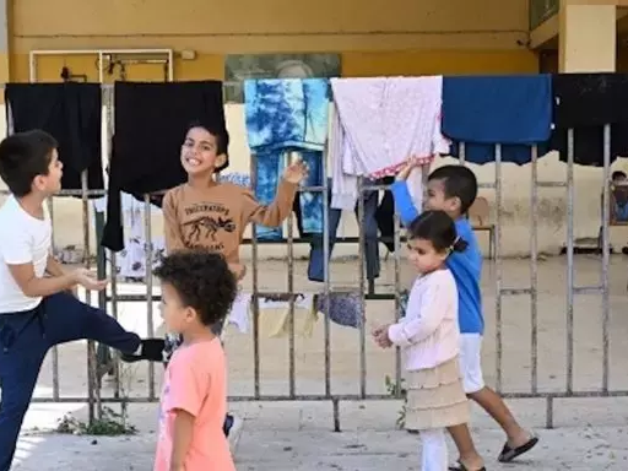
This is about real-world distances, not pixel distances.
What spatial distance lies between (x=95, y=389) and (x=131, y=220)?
1220mm

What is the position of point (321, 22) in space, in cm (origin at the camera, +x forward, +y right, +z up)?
(1898, 15, 403)

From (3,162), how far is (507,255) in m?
11.5

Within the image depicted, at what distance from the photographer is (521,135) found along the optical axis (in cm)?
531

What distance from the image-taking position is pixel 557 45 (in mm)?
17994

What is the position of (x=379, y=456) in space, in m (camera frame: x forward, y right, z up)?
(4.97, 0.33, -1.10)

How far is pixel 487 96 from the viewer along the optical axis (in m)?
5.29

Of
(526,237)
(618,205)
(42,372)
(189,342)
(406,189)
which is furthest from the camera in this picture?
(526,237)

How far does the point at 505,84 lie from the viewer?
528 cm

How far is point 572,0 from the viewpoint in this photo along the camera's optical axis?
1507cm

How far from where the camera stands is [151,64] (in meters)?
18.9

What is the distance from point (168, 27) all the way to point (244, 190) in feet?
49.1

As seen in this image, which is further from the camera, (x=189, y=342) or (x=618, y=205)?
(x=618, y=205)

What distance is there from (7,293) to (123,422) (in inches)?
65.3

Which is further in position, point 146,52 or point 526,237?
point 146,52

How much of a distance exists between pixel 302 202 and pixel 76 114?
1.33 meters

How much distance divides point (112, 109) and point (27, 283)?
5.30ft

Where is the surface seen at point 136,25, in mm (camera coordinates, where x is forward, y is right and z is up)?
(18951, -3341, 3966)

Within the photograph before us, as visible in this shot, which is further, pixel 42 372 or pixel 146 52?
pixel 146 52

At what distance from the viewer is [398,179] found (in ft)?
16.4

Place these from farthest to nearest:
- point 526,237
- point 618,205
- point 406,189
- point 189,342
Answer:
point 526,237
point 618,205
point 406,189
point 189,342

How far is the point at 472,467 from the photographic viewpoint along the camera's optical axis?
446cm

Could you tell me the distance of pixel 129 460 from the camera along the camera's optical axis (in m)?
4.94
